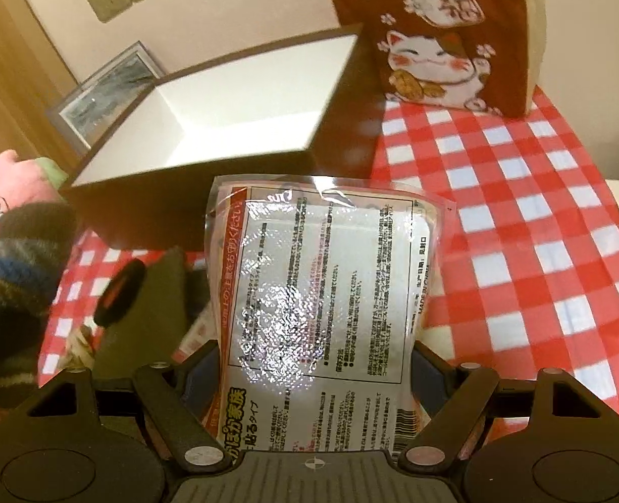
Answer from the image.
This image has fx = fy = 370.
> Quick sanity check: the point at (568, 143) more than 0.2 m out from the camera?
Yep
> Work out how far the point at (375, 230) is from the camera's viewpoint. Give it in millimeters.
Depth: 147 mm.
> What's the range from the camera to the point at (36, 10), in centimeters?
51 cm from the camera.
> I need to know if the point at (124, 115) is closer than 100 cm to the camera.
Yep
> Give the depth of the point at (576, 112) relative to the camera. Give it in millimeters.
627 mm from the camera.
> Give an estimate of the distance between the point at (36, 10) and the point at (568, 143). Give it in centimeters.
Roughly 96 cm in a straight line.
